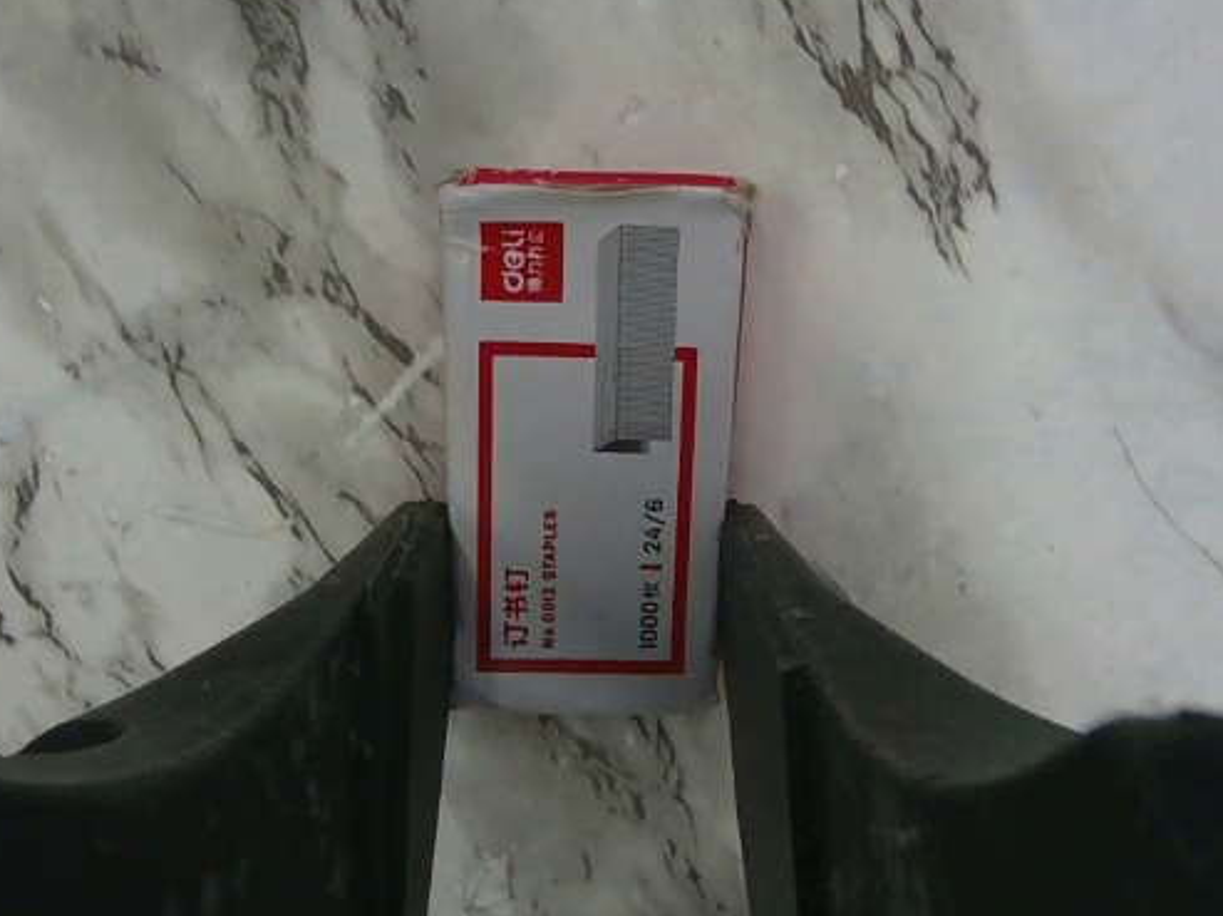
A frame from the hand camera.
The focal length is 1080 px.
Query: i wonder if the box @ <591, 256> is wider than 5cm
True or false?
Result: false
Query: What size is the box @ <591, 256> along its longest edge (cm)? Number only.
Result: 7.0
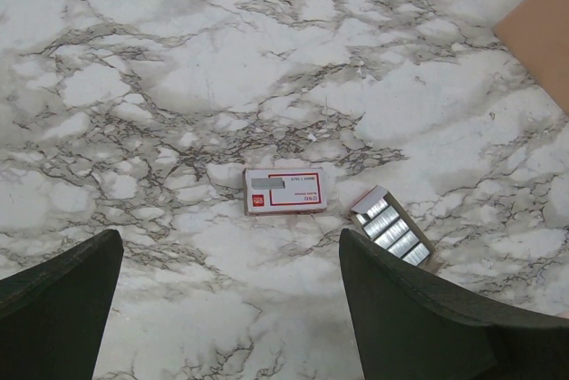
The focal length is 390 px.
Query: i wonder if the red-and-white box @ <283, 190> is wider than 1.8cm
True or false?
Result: true
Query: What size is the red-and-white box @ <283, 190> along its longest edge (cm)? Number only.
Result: 6.6
